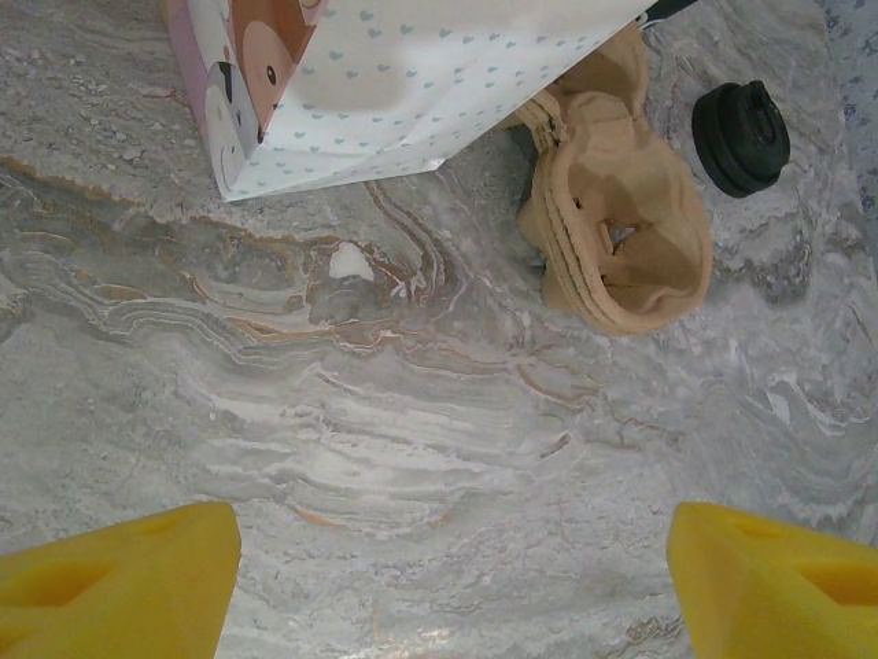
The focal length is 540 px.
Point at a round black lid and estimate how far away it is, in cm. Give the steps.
Location: (741, 135)
Endpoints: (719, 87), (762, 188)
Size in the image = √((762 - 719)² + (188 - 87)²) = 110 px
Physical size ≈ 8.5 cm
Depth = focal length · physical size / size in the image = 540 · 8.5 / 110 = 41.7 cm
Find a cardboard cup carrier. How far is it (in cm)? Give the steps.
Location: (618, 221)
Endpoints: (518, 222), (682, 162)
Size in the image = √((682 - 518)² + (222 - 162)²) = 175 px
Physical size ≈ 9.8 cm
Depth = focal length · physical size / size in the image = 540 · 9.8 / 175 = 30.2 cm
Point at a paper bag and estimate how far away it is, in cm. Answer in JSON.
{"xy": [386, 83], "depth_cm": 15.9}
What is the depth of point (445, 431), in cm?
26.2
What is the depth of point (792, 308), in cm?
45.5
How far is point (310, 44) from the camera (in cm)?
13.5
